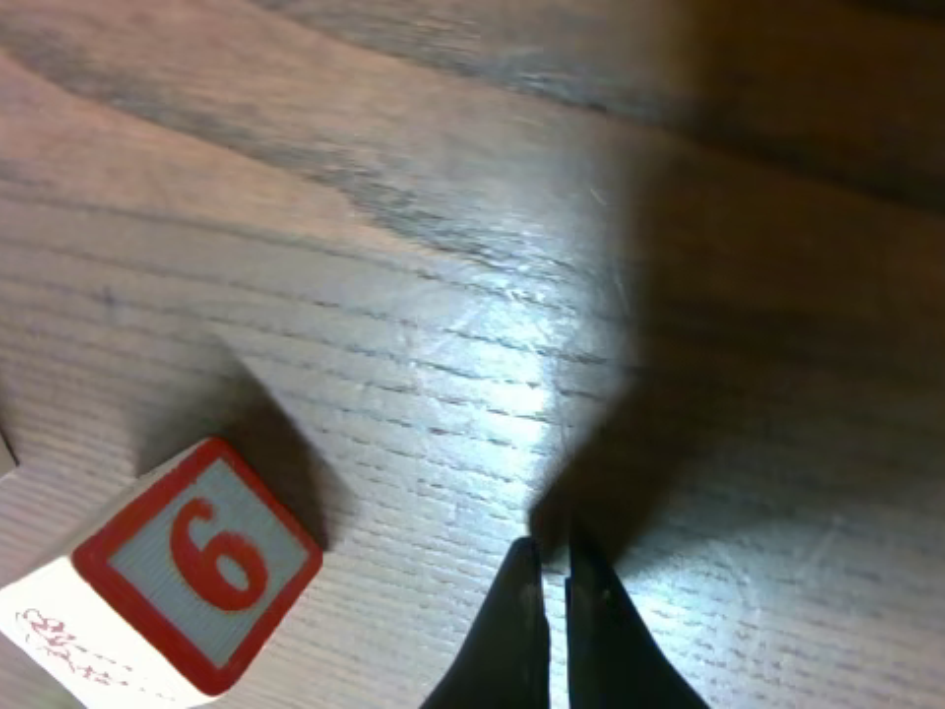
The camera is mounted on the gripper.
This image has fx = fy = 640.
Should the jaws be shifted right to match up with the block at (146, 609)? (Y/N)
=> N
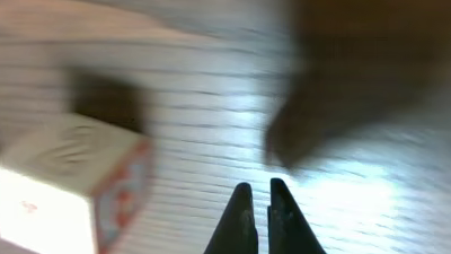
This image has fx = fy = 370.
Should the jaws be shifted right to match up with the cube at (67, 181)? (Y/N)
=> N
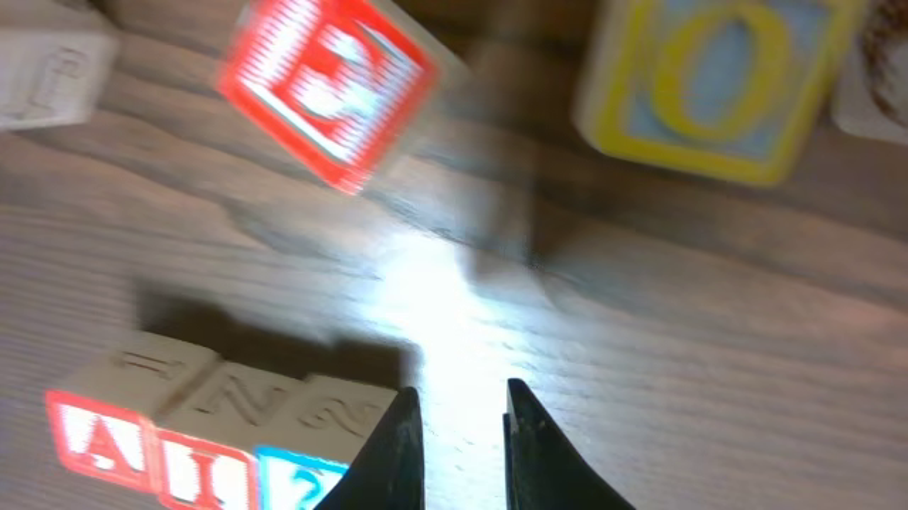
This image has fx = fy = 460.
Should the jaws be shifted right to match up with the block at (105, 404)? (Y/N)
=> N
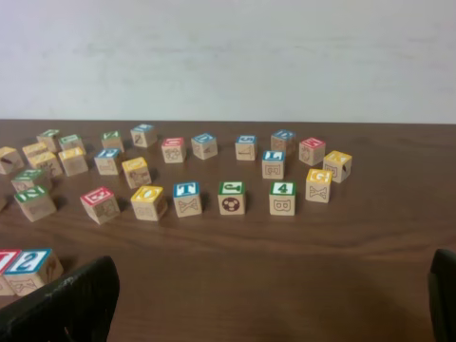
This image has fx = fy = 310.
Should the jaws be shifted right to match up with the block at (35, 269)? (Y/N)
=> N
